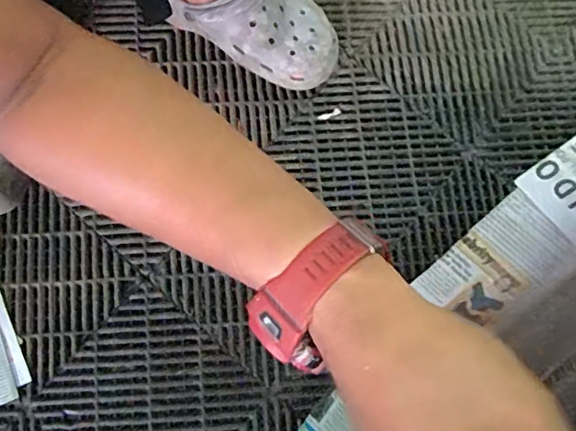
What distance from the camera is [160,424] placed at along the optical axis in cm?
59.1

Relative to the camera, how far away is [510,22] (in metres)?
0.814

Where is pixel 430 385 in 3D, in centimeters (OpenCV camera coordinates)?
(5.1, 6.3, 20.7)

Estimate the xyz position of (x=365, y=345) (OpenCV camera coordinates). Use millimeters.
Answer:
(30, 53, 224)

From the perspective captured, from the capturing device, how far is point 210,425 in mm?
601

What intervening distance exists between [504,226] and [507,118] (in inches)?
12.88

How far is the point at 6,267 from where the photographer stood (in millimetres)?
596

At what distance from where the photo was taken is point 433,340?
0.217m

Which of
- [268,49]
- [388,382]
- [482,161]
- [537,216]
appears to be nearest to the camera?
[388,382]

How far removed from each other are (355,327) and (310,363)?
47mm

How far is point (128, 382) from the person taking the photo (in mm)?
598

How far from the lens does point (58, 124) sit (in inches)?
10.70

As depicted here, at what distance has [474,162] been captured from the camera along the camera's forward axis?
29.54 inches

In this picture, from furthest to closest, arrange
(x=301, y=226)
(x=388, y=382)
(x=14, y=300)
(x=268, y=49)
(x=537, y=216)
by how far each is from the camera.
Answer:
(x=268, y=49) → (x=14, y=300) → (x=537, y=216) → (x=301, y=226) → (x=388, y=382)

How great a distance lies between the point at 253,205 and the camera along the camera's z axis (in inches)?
10.47

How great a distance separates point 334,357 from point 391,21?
648 mm

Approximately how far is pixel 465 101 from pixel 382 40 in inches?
5.52

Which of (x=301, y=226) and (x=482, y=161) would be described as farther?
(x=482, y=161)

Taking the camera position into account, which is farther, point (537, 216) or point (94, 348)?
point (94, 348)

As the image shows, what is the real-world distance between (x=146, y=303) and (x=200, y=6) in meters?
0.369

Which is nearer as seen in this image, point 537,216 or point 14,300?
point 537,216

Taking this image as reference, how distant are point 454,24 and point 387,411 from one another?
2.322 ft

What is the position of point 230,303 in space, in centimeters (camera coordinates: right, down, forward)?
(-7.3, 10.8, 64.3)
